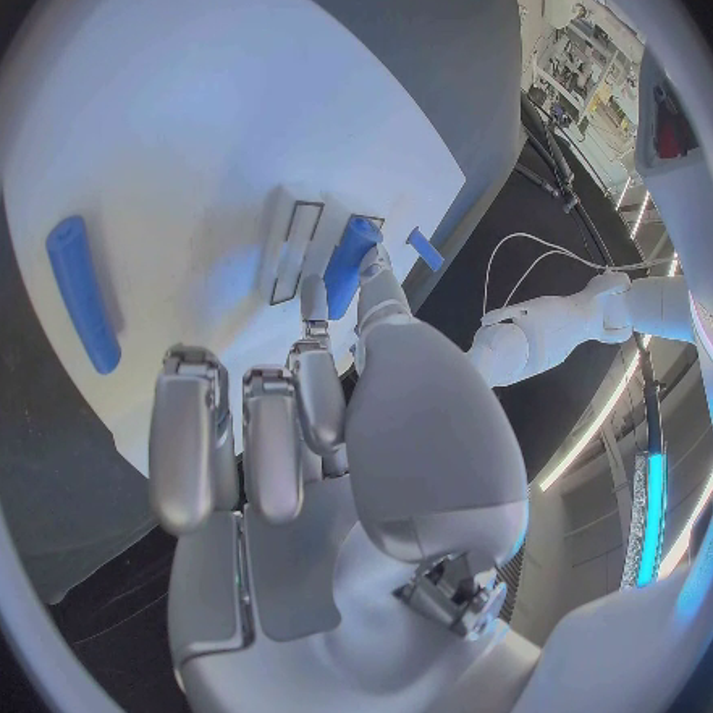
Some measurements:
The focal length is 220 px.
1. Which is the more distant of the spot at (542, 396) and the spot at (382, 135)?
the spot at (542, 396)
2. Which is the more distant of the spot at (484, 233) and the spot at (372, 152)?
the spot at (484, 233)
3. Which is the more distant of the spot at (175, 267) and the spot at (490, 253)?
the spot at (490, 253)
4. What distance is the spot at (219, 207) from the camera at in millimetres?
71 millimetres
